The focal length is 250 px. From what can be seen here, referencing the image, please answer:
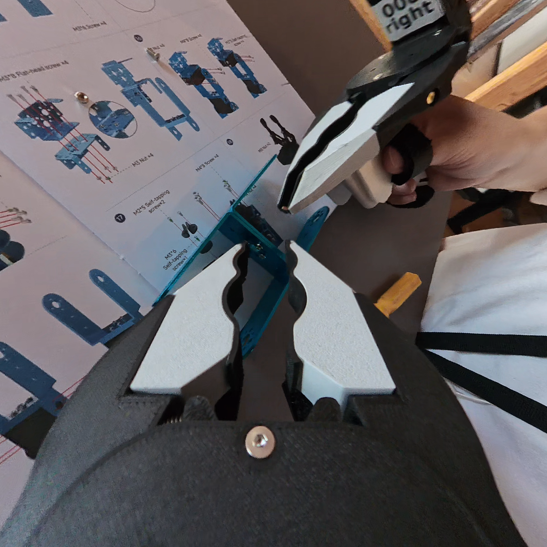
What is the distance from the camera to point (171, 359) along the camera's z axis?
7.1 centimetres

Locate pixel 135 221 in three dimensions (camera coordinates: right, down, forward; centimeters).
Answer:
(-7.9, -2.9, 13.9)

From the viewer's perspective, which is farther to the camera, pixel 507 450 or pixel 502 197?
pixel 502 197

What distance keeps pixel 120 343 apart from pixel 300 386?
5.6 centimetres

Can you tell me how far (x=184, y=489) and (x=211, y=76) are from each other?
0.235m

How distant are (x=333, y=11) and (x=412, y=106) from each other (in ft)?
0.834

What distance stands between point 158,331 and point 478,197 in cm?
252.5

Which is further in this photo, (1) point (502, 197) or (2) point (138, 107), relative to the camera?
(1) point (502, 197)

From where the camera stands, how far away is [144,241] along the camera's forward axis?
0.140 meters

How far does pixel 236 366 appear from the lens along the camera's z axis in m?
0.075

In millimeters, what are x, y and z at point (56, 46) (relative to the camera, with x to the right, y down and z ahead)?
(-123, -128, 135)

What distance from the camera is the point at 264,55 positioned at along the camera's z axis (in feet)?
0.709

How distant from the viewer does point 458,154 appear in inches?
7.27

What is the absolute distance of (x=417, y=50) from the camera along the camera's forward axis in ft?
0.534

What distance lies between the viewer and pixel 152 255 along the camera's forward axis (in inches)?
5.54

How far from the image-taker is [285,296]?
182 mm

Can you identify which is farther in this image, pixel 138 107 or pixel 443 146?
pixel 443 146

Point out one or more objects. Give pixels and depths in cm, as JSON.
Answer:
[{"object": "loose screw", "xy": [153, 54], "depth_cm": 16.2}, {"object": "small wooden block", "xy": [396, 289], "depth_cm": 22.6}, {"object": "printed instruction sheet", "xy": [66, 194], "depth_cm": 12.5}, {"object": "dark table", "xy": [357, 243], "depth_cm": 23.0}, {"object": "blue metal bracket assembly", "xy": [273, 294], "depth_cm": 15.8}, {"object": "loose brass nut", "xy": [82, 98], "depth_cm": 13.7}]
